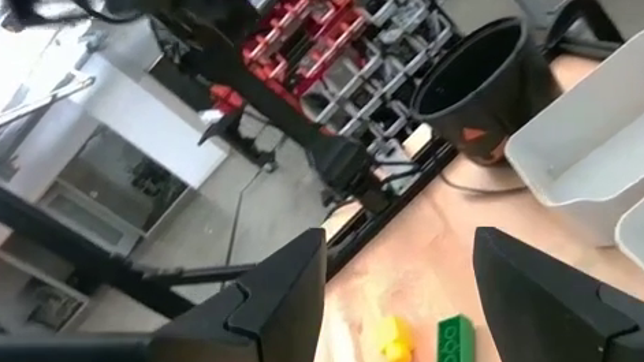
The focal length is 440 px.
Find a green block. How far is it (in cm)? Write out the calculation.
Position in the image: (455, 336)
Endpoints: (438, 350), (473, 350)
Span in pixels = 473 - 438 = 35 px
True span ≈ 3.5 cm
Depth = focal length × true span / span in pixels = 440 × 3.5 / 35 = 44.0 cm
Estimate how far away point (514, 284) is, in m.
0.08
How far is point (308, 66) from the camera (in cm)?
228.5
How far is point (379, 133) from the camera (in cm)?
235.7
